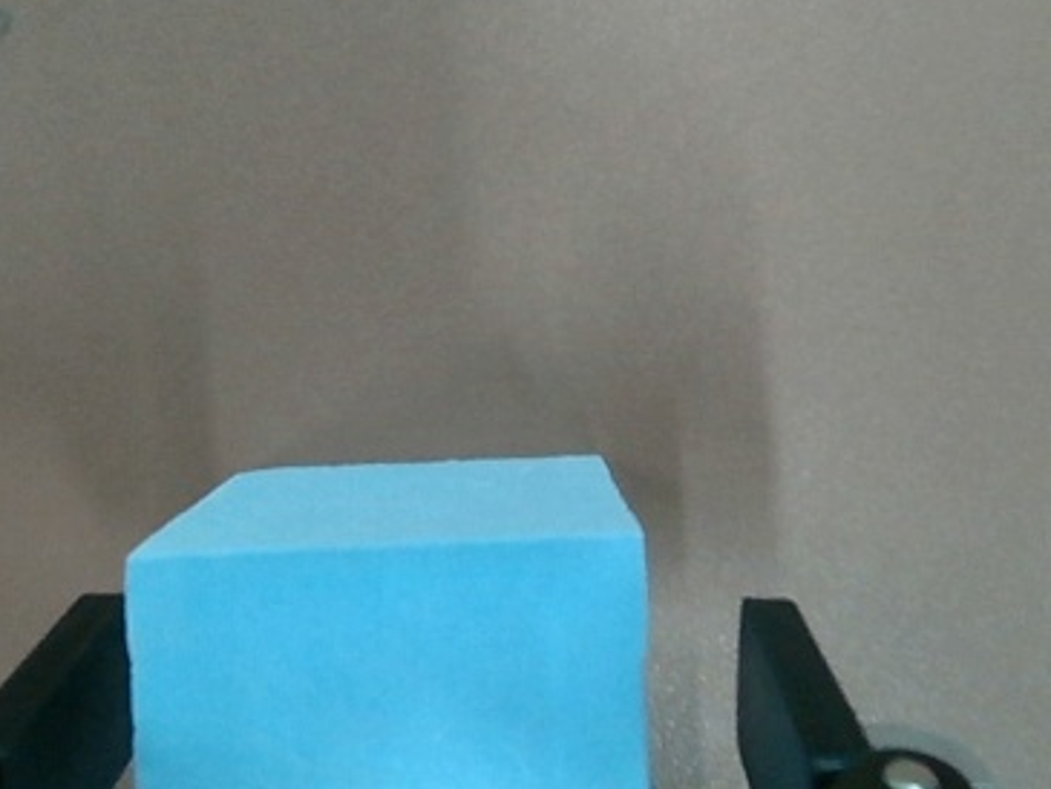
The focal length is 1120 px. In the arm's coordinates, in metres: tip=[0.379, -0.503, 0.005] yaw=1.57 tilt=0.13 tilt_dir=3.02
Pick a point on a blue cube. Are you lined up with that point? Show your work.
Blue cube: at (390, 686)
Spot straight below the gripper: (437, 670)
Offset right in the picture: about -0.002 m
Offset up in the picture: about 0.014 m
Picture right, in the arm's axes = (cos(yaw), sin(yaw)) = (cos(1.57), sin(1.57)) = (0.001, 1.000)
Picture up, in the arm's axes = (-sin(yaw), cos(yaw)) = (-1.000, 0.001)
Move = offset right * picture right + offset up * picture up = -0.002 * (0.001, 1.000) + 0.014 * (-1.000, 0.001) = (-0.014, -0.002) m
Goal = tip + move = (0.379, -0.503) + (-0.014, -0.002) = (0.365, -0.505) m
Length of the move = sqrt((-0.014)^2 + (-0.002)^2) = 0.014 m
Lined up (within 0.02 m)? 0.014 < 0.02, so yes
